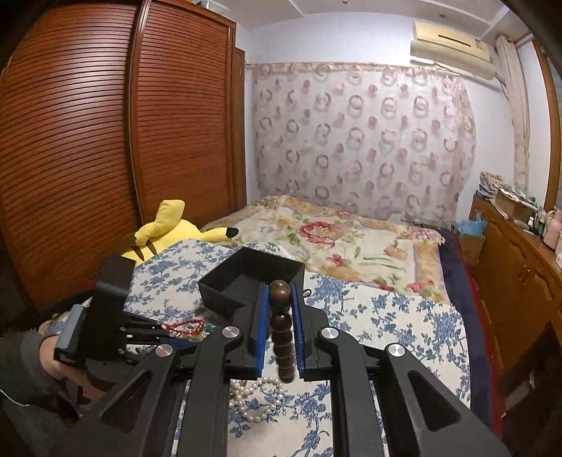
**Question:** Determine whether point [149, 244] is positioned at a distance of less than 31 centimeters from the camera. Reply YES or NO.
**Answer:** NO.

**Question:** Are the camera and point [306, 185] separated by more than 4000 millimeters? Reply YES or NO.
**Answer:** NO.

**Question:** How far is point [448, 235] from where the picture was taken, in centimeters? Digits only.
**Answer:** 113.7

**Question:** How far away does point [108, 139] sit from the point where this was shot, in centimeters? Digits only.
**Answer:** 63.5

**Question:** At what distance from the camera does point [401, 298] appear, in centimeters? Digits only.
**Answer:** 34.2

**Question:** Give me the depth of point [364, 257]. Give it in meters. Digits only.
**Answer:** 0.992

